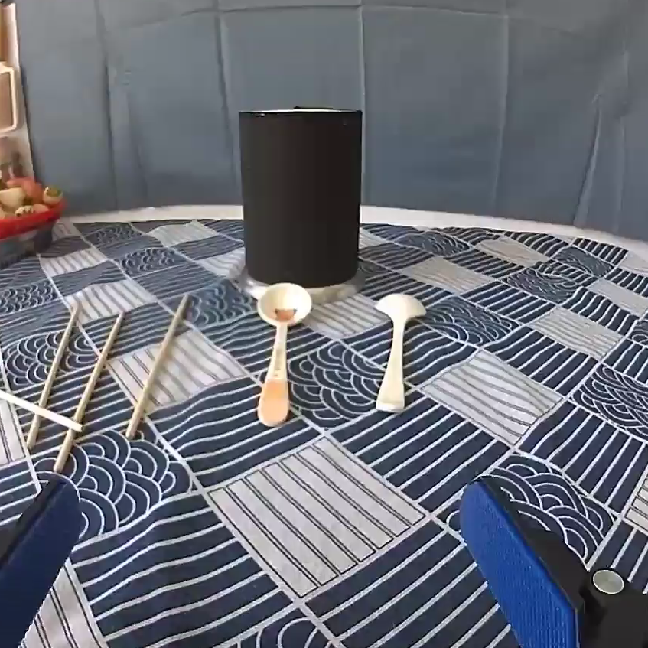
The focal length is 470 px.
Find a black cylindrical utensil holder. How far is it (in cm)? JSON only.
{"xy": [301, 158], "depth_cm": 34.1}
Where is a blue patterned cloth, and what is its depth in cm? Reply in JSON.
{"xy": [280, 600], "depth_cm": 16.3}
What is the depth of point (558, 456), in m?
0.217
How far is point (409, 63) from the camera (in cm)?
53.7
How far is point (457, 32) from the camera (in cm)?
49.7
